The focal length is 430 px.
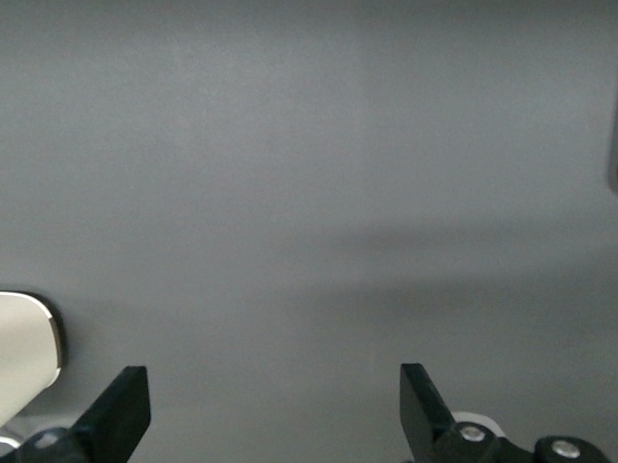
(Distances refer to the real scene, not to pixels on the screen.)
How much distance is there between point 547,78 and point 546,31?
0.05m

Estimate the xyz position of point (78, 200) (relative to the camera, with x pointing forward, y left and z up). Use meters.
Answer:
(0.523, 0.283, 0.038)

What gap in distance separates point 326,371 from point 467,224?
0.849ft

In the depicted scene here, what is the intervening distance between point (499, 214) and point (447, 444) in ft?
1.54

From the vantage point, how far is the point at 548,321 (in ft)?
1.81

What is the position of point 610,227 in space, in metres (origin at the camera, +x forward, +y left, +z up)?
(0.526, -0.367, 0.005)

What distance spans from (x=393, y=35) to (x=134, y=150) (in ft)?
1.08

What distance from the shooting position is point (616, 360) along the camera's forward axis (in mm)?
560

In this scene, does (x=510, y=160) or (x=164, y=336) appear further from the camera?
(x=164, y=336)

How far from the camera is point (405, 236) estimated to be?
529 mm

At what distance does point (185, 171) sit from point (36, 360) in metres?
0.28

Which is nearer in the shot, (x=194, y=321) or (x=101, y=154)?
(x=101, y=154)

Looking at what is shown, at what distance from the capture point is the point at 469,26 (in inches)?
18.92

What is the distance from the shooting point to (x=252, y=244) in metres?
0.53

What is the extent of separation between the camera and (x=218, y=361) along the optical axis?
0.56m

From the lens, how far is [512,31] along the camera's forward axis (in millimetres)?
481

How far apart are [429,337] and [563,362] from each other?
18.0 cm

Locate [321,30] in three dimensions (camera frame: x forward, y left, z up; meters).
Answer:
(0.482, -0.014, 0.226)

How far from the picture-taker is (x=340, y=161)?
51.2 centimetres

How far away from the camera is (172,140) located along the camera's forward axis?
508 mm

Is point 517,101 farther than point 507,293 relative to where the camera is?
No
